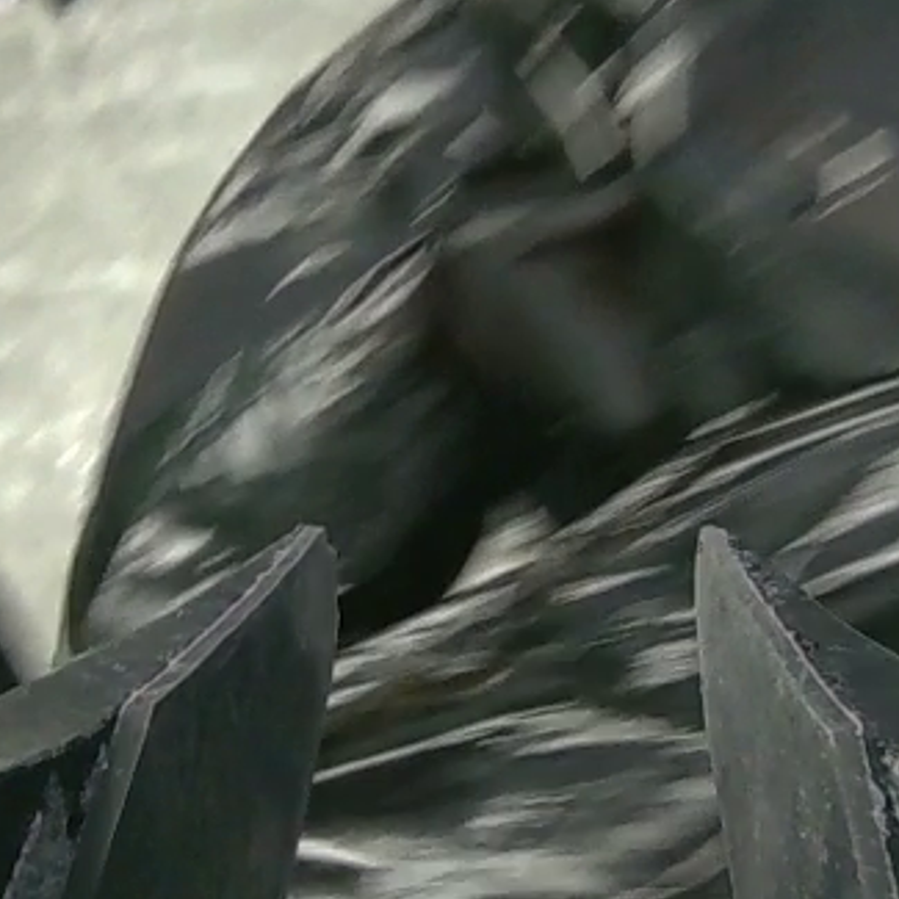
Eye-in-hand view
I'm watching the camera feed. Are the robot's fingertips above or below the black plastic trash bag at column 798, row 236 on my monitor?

below

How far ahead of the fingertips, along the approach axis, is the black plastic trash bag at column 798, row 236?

68 mm

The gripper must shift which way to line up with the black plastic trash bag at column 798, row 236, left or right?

right

